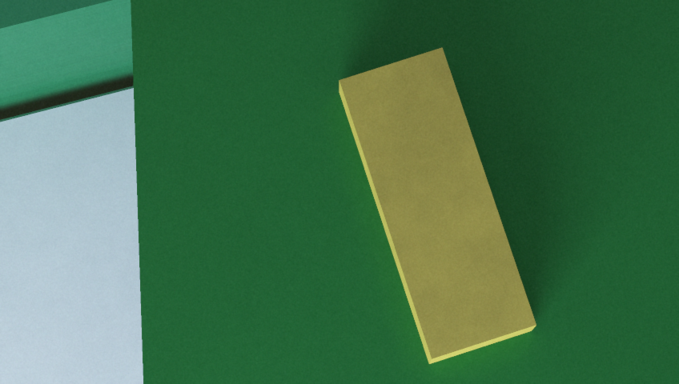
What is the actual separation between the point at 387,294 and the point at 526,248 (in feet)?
0.240

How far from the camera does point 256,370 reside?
3.833 ft

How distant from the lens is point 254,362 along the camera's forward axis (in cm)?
116.9

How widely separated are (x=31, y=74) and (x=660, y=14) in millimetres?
565

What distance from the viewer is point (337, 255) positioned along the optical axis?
1.177 meters

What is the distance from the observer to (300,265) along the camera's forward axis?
1.177 metres

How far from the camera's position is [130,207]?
1674 mm

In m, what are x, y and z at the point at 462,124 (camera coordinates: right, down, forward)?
(0.060, -0.033, 1.158)

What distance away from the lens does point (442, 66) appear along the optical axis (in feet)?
3.815

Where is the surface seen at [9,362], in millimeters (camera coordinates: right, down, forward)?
(-231, 119, 1656)

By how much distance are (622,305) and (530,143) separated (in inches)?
3.66

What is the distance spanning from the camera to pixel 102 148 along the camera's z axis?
1.680m

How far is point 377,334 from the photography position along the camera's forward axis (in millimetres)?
1171

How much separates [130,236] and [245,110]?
1.632ft

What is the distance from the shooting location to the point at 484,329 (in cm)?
114.3

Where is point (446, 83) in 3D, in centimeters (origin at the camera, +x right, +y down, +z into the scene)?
(5.2, -5.3, 116.1)

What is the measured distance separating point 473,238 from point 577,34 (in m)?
0.125

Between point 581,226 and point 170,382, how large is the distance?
0.218 m
